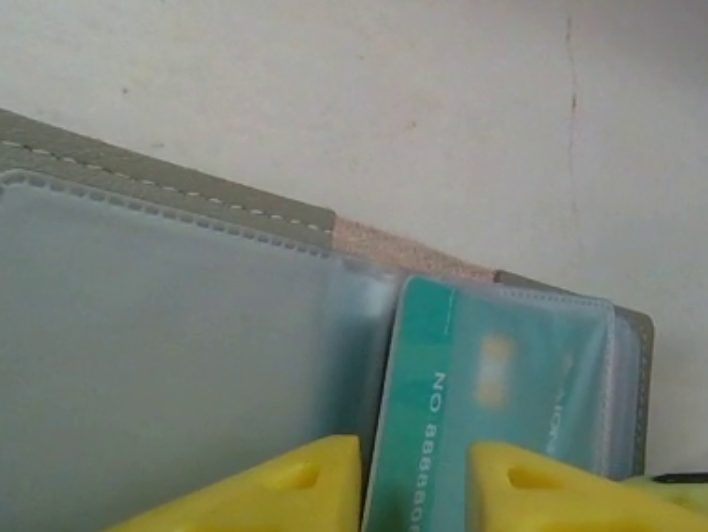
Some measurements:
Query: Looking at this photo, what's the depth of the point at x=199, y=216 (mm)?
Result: Looks like 96 mm.
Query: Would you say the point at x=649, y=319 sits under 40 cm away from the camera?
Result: Yes
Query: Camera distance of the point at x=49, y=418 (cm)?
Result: Approximately 8.4 cm.
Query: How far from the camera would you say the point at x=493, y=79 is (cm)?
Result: It's roughly 13.6 cm from the lens.
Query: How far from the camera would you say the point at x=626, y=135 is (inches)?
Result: That's 6.7 in.
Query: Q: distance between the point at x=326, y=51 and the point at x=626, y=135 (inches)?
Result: I get 3.6 in.
